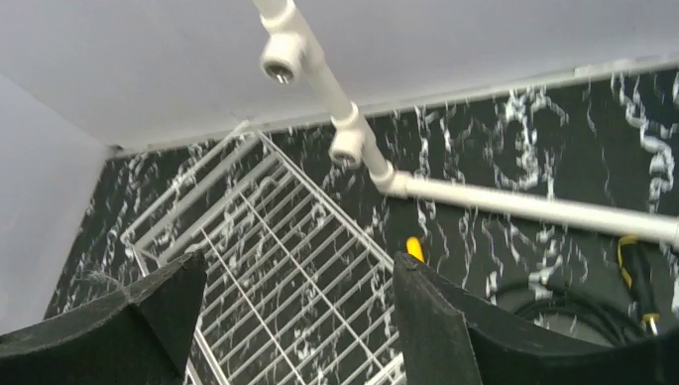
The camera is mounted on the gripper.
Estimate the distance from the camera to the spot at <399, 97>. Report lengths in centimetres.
70.8 centimetres
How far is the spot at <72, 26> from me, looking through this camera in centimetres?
67.4 centimetres
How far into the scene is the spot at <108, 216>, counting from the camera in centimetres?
85.6 centimetres
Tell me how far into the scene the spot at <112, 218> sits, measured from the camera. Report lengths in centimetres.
84.8 centimetres
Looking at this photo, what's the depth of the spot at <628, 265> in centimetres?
45.5 centimetres
